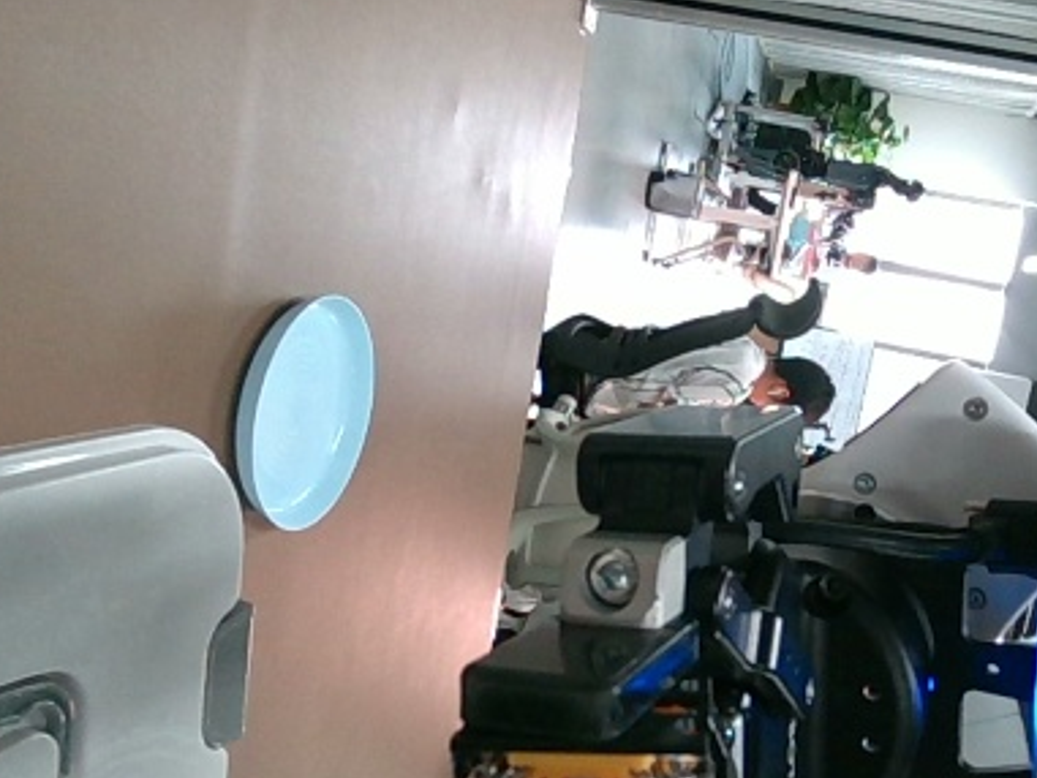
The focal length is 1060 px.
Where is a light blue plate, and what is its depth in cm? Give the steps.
Pixel: (314, 368)
Endpoints: (282, 525), (327, 299)
Size in the image = √((327 − 282)² + (525 − 299)²) = 230 px
Actual size ≈ 17.8 cm
Depth = focal length × actual size ÷ size in the image = 1060 × 17.8 ÷ 230 = 82.0 cm
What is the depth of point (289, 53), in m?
0.708
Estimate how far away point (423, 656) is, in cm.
125.4
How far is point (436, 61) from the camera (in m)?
0.945
